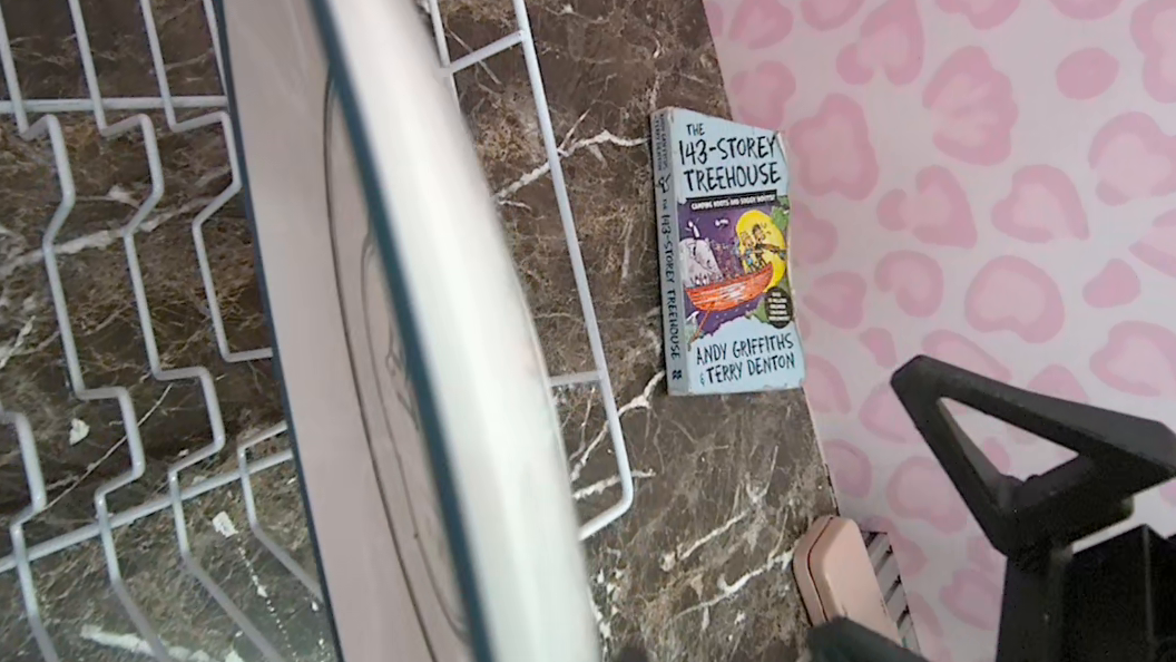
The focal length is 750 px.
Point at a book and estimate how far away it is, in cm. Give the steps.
Position in the image: (733, 344)
Edge pixels: (716, 117), (737, 391)
Size in the image = sqrt((737 - 716)^2 + (391 - 117)^2) = 275 px
Real size: about 19.6 cm
Depth = focal length * real size / size in the image = 750 * 19.6 / 275 = 53.5 cm
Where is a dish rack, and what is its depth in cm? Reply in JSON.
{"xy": [42, 132], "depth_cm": 29.6}
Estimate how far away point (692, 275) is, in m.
0.540
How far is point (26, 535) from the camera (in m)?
0.276
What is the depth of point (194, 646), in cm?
30.8
